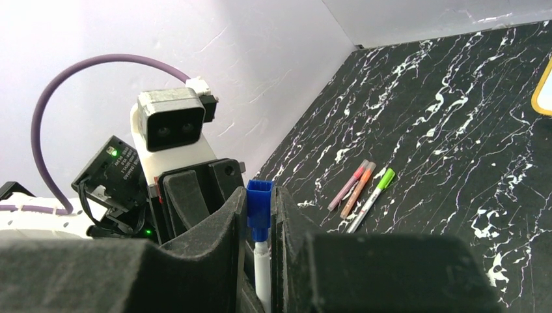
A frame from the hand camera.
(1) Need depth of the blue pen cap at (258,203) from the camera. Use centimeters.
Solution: 14.1 centimeters
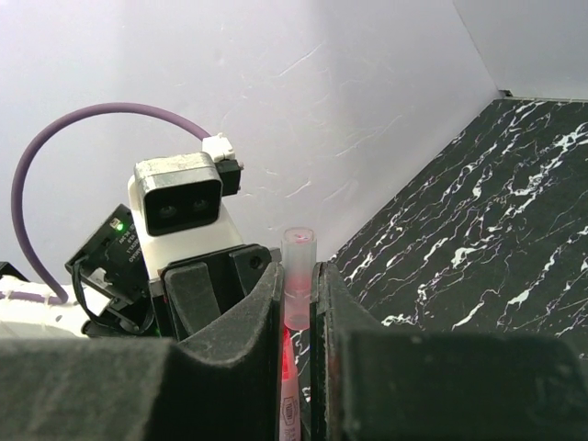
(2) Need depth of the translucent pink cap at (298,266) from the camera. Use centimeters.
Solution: 13.6 centimeters
